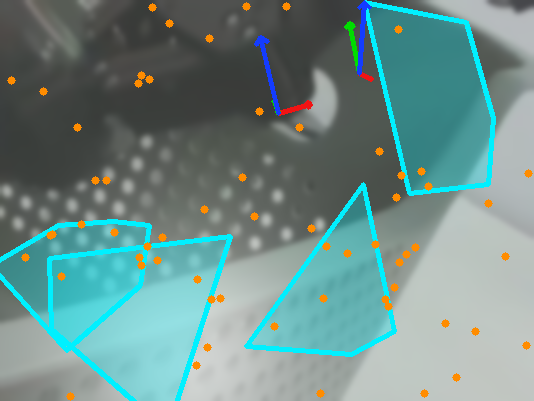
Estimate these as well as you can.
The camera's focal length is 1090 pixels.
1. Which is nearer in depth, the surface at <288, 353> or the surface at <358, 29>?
surface at <288, 353>
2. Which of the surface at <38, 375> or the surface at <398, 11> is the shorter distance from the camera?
surface at <38, 375>
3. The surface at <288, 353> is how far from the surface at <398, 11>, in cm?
15.4
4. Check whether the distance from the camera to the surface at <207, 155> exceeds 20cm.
Yes
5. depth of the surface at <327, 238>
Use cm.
23.8
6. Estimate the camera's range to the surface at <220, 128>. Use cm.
41.3
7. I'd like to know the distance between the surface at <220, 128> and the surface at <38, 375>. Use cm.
27.0
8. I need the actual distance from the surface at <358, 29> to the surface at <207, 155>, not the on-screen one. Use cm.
7.7
